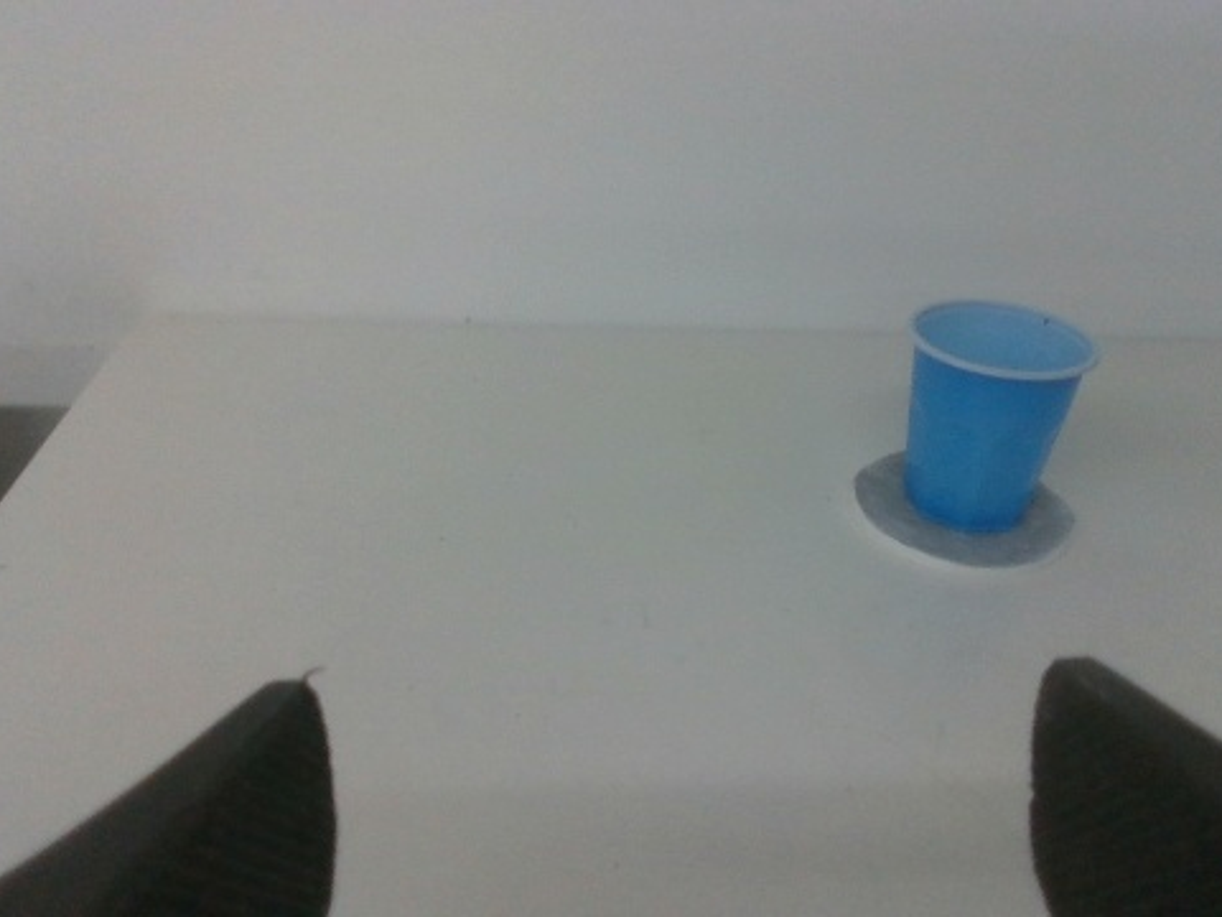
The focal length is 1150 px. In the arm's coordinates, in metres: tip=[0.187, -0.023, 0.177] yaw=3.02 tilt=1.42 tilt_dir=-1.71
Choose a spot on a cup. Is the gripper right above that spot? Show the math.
Cup: at (989, 416)
Where the gripper would land: below the image
Offset right in the image ≈ 0.133 m
Offset up in the image ≈ 0.285 m
Image right, in the arm's axes = (cos(yaw), sin(yaw)) = (cos(3.02), sin(3.02)) = (-0.993, 0.121)
Image up, in the arm's axes = (-sin(yaw), cos(yaw)) = (-0.121, -0.993)
Move = offset right × image right + offset up × image up = 0.133 × (-0.993, 0.121) + 0.285 × (-0.121, -0.993) = (-0.167, -0.267) m
Goal = tip + move = (0.187, -0.023) + (-0.167, -0.267) = (0.020, -0.290) m
Distance to move = √((-0.167)² + (-0.267)²) = 0.315 m
Lined up (within 0.02 m)? 0.315 ≥ 0.02, so no
